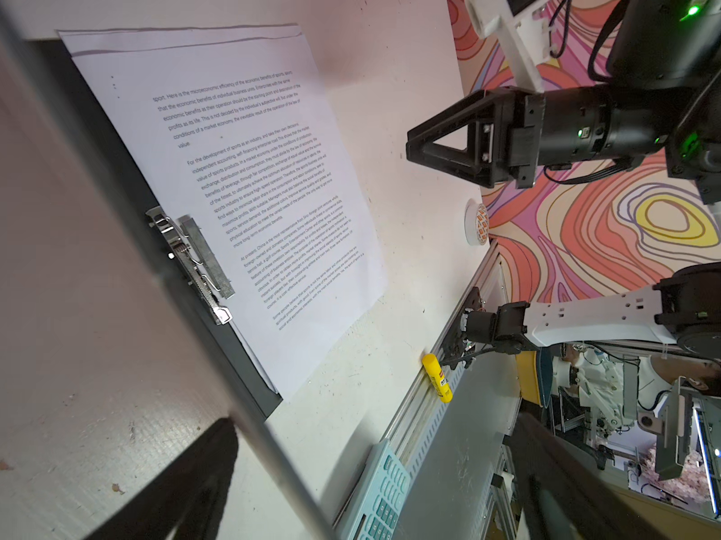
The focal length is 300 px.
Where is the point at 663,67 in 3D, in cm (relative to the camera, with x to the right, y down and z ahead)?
(20.2, -12.6, 19.3)

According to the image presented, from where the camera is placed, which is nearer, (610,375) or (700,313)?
(700,313)

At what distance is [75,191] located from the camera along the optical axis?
0.20 metres

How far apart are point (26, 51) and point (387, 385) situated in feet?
1.50

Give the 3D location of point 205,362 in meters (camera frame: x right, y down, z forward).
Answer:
(-0.129, 0.072, 0.258)

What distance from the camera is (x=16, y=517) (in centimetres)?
18.3

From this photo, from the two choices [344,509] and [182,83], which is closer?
[182,83]

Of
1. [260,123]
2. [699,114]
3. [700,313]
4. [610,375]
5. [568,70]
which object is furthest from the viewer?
[610,375]

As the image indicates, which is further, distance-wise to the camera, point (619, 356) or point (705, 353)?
point (619, 356)

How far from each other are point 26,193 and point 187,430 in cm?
18.4

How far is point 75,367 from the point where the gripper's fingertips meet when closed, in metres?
0.21

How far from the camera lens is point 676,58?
187 mm

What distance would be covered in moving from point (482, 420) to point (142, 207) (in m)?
0.80

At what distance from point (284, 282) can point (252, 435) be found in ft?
0.45

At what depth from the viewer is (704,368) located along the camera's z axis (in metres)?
0.66

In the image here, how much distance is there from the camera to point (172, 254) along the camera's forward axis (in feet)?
0.78

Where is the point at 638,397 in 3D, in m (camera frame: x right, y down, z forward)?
(0.747, 0.318, 0.790)

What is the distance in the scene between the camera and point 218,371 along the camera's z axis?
0.27 meters

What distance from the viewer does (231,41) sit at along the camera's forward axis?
0.27m

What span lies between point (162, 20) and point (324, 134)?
16.5 cm

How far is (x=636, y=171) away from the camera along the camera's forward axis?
59.4 cm

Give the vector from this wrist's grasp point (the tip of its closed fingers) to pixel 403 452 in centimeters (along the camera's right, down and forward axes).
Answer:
(6.6, 22.1, 38.8)

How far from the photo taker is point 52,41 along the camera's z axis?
0.19m

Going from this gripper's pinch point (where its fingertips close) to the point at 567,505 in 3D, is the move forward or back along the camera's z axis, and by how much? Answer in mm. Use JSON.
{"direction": "back", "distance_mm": 25}

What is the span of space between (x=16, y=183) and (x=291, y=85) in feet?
0.76

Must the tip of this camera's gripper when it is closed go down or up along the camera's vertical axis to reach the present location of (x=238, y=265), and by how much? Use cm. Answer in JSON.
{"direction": "up", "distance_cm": 5.4}

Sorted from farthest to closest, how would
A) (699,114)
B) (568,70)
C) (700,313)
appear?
(568,70), (700,313), (699,114)
